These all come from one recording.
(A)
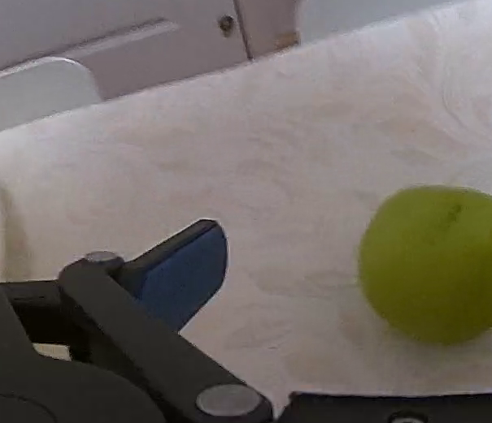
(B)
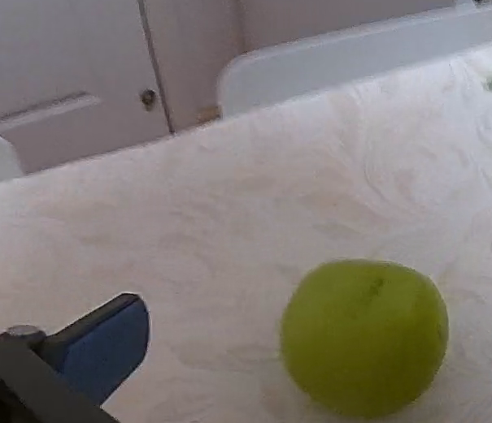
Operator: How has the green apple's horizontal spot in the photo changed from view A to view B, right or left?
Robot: Left
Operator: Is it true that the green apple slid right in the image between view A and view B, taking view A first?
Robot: No
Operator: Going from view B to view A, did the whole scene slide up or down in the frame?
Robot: Up
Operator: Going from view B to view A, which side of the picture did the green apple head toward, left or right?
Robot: Right
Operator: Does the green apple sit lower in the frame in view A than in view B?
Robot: No
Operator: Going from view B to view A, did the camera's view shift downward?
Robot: Yes
